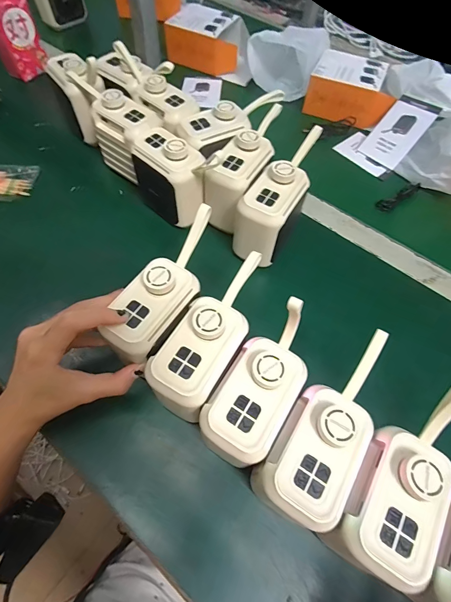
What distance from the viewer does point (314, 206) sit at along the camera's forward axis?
45.4 centimetres

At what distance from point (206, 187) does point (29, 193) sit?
0.256 metres

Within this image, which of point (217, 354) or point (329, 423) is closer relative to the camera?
point (329, 423)

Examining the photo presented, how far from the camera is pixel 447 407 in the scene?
21.5 centimetres

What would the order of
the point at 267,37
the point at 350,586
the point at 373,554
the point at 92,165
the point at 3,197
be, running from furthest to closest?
the point at 267,37, the point at 92,165, the point at 3,197, the point at 350,586, the point at 373,554

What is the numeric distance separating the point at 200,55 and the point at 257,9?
1.002 ft

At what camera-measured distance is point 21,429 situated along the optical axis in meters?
0.258

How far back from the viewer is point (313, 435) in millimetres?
220

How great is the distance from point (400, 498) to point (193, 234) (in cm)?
24.3

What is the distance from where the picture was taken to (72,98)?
0.435m

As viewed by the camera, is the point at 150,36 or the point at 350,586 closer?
the point at 350,586

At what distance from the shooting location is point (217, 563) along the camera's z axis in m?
0.393

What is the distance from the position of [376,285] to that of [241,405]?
0.856 feet

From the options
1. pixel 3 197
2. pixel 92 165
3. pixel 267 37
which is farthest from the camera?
pixel 267 37

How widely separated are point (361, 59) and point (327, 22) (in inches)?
10.63

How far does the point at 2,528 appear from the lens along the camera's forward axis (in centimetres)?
27.5

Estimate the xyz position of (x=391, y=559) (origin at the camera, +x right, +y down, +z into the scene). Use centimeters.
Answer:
(9.7, 15.1, 18.9)

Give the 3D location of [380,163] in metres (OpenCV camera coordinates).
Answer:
(0.244, -0.217, 0.510)

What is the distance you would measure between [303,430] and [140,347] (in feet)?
0.439

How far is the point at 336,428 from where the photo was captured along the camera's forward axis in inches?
8.35

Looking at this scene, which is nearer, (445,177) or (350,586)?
(350,586)

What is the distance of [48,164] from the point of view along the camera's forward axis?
48.6cm

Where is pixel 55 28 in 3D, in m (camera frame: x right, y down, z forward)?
(-0.363, -0.580, 0.688)
